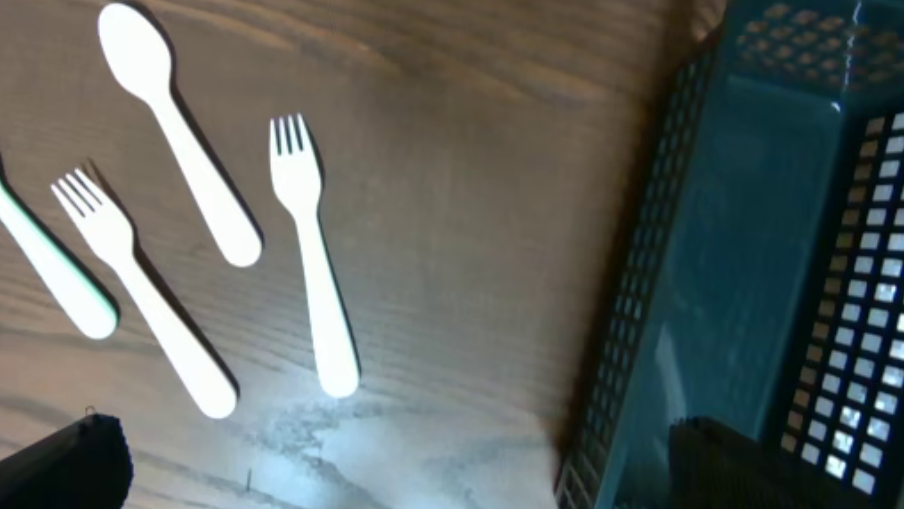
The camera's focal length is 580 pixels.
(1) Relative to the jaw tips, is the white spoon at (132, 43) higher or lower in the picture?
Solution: higher
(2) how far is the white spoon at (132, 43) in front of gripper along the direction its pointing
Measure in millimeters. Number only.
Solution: 264
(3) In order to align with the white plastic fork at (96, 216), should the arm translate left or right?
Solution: left
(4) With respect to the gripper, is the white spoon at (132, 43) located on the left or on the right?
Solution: left
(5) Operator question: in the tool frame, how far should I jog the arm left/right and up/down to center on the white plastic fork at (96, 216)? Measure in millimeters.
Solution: left by 166, then down by 58
